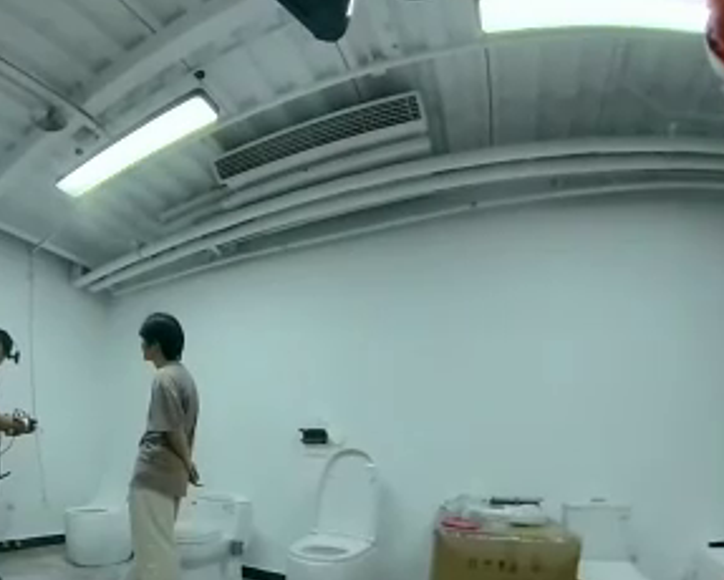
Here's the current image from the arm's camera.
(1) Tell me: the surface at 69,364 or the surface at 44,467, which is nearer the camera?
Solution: the surface at 44,467
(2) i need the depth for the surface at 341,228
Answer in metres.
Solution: 2.95 m
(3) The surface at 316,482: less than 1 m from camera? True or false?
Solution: false
